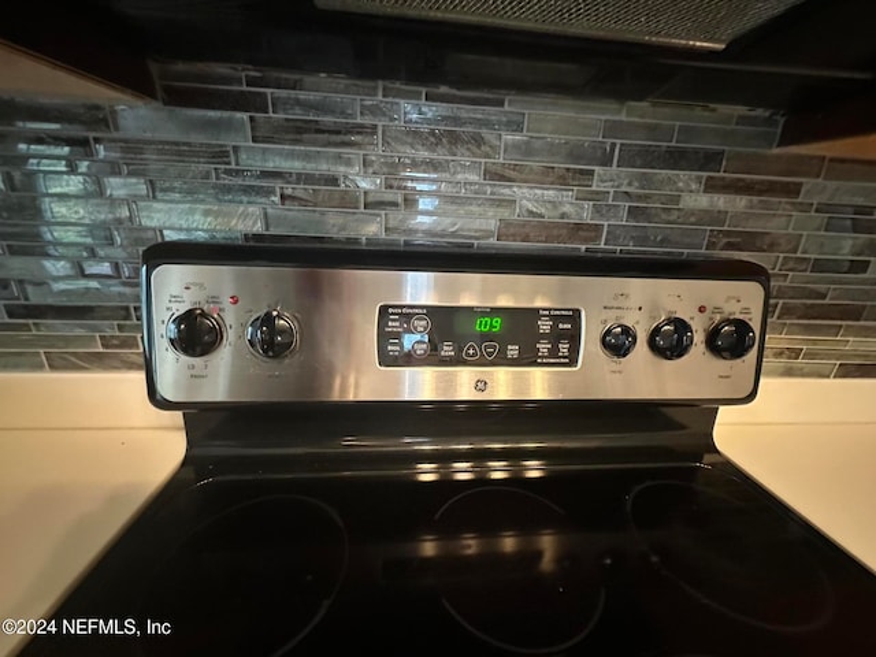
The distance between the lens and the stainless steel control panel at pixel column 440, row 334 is 25.7 inches.
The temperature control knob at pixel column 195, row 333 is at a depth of 24.1 inches.
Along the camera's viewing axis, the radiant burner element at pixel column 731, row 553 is 23.8 inches out.
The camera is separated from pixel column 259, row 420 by 27.0 inches.
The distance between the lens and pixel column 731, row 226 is 29.4 inches.
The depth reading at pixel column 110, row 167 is 25.7 inches.
